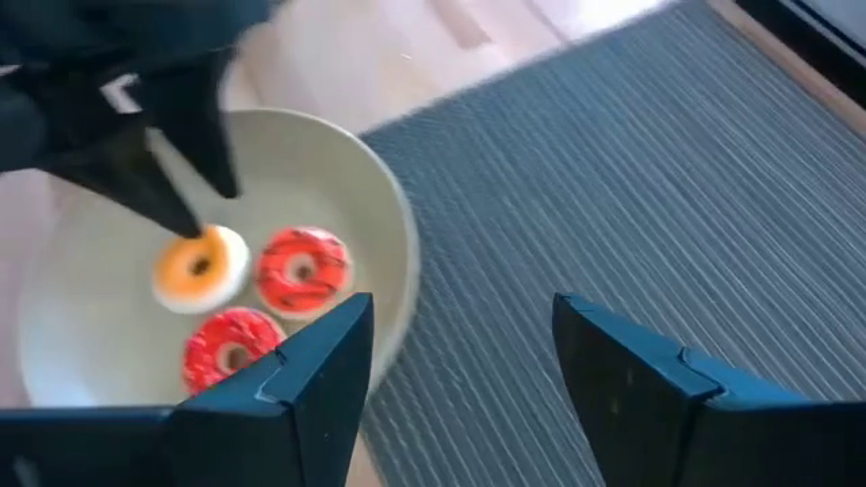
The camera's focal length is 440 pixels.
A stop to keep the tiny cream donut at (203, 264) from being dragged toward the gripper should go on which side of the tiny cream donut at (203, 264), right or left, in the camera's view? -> right
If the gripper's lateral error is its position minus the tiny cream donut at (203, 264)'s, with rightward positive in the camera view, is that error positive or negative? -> positive
